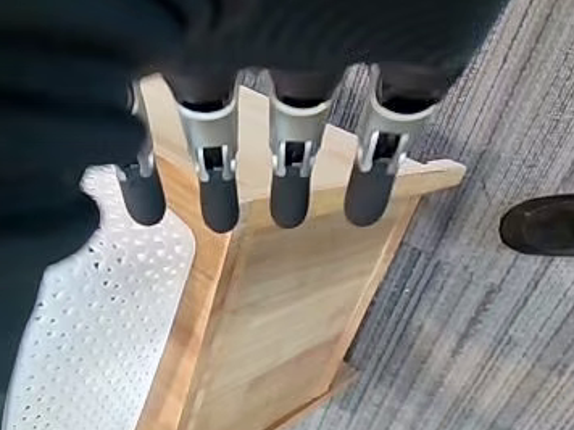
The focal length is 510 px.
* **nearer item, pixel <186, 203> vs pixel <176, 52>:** pixel <176, 52>
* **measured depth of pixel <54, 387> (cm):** 29
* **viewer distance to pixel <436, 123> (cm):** 70
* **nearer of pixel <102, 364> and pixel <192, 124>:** pixel <192, 124>
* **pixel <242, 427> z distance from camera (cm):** 53
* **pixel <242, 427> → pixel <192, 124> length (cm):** 46
